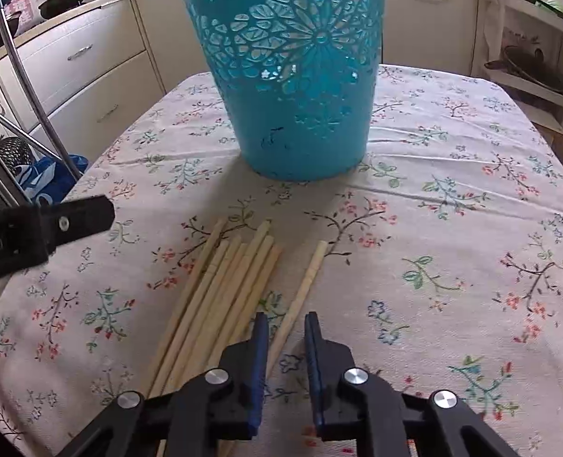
Operator: What's the range from the camera to the single chopstick seen at (309, 276), in mm? Format: JSON
Robot: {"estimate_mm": 147}
Operator: What's the range from the camera to the table seen at (496, 220), in mm? Format: JSON
Robot: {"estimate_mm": 150}
Operator: What's the range from the camera to the teal cut-out bucket seen at (290, 66), in mm? Format: JSON
Robot: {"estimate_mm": 134}
Operator: What's the range from the camera to point (482, 228), in mm? Format: JSON
Robot: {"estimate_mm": 148}
